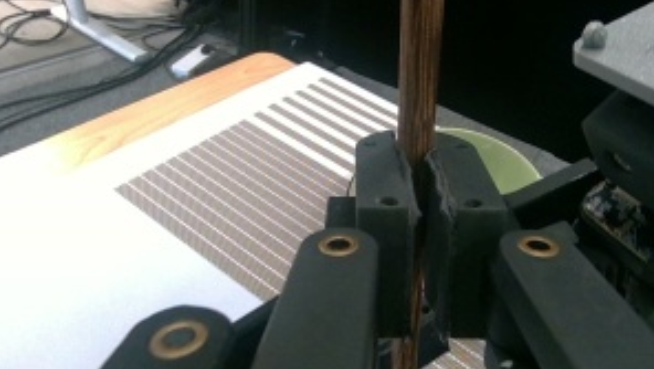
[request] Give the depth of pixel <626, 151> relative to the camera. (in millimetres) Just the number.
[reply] 114
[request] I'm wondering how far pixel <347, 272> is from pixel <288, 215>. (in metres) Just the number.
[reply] 0.349
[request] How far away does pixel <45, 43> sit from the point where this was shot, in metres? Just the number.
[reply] 1.840
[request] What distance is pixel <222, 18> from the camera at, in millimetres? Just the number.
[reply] 2059
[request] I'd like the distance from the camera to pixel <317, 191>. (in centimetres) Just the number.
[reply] 44.2
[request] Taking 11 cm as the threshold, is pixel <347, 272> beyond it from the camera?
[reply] no
